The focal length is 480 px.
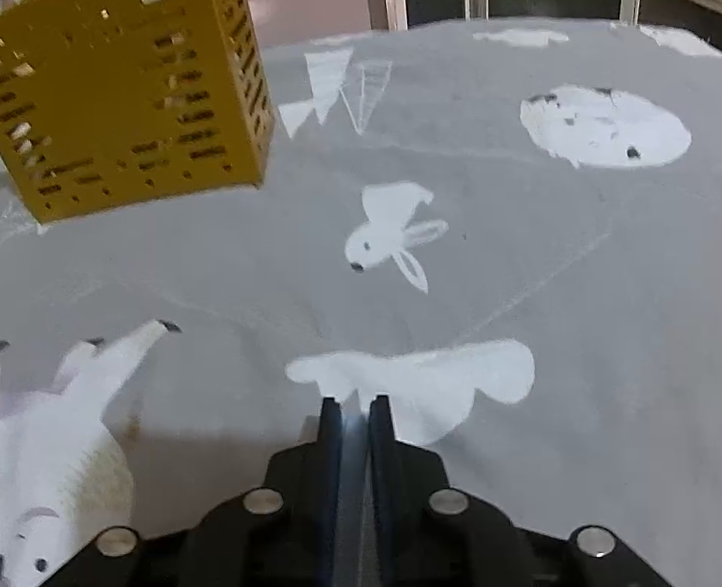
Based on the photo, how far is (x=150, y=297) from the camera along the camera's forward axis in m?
0.191

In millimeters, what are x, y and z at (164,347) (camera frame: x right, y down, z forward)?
(-76, 21, 172)

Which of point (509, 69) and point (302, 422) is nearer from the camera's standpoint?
point (302, 422)

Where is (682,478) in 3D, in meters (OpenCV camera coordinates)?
(0.100, 0.057, 0.115)

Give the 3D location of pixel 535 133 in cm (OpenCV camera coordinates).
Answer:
(9.6, -8.7, 23.9)

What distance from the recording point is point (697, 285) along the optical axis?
0.161 meters

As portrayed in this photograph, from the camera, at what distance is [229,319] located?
178mm

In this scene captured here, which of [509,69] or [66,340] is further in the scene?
[509,69]

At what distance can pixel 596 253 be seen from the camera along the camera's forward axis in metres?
0.179

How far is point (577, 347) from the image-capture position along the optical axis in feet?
0.500

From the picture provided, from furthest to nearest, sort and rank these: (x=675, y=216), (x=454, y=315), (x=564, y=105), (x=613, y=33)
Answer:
(x=613, y=33), (x=564, y=105), (x=675, y=216), (x=454, y=315)

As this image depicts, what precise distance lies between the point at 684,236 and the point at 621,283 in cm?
5.1

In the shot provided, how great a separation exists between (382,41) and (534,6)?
3.644 ft

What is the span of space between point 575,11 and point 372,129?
3.769ft

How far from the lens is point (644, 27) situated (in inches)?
13.95

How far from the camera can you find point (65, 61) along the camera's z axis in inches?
6.93

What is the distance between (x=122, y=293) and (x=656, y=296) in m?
0.224

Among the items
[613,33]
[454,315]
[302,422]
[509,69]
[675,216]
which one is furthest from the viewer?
[613,33]

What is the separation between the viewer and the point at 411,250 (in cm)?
19.2

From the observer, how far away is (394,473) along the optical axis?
91 millimetres

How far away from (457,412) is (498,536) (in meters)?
0.076

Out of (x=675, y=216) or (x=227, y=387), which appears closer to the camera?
(x=227, y=387)

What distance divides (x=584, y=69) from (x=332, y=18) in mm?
1041
